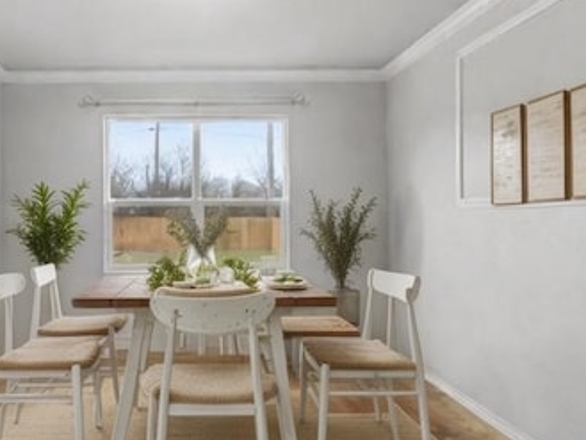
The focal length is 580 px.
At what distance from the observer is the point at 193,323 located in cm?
209

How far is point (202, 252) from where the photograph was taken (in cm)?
350

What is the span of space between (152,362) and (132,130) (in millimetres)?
2013

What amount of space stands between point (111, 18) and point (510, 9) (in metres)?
2.32

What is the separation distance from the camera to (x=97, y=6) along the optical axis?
332 cm

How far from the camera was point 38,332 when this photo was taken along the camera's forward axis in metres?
3.13

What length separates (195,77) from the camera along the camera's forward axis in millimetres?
4922

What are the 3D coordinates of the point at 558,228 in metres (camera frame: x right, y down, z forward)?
(1.21, 0.04, 2.92)

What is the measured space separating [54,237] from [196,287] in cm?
220

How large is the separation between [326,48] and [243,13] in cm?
106

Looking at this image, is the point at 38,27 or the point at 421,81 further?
the point at 421,81

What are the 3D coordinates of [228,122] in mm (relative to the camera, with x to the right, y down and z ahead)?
(-583, -873, 5094)

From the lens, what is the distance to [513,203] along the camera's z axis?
327cm

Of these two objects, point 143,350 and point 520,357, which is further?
point 520,357

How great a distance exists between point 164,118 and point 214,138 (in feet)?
1.55

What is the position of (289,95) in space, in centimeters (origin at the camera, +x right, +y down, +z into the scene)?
(-5, -110, 511)

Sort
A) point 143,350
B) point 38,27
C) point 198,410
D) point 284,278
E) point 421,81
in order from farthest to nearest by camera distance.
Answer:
point 421,81 > point 38,27 > point 284,278 > point 143,350 > point 198,410

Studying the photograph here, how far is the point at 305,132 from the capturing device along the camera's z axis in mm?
5139

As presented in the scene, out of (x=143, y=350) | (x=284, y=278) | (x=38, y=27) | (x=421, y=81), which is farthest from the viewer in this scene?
(x=421, y=81)

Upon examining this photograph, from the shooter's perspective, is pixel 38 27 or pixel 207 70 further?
pixel 207 70

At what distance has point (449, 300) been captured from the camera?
4074 millimetres

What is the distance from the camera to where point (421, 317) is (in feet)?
14.8

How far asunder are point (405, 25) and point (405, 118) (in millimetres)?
937
